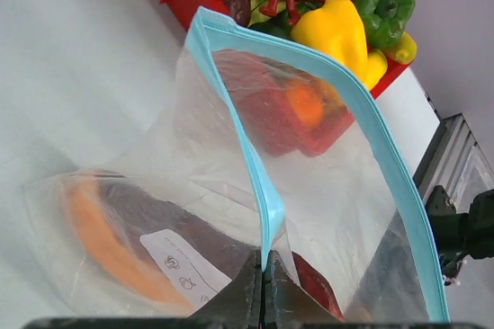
How far are you from the yellow fruit at pixel column 403, row 52? Measure from the fingertips.
A: 40 centimetres
B: 26 centimetres
C: 63 centimetres
D: 99 centimetres
A
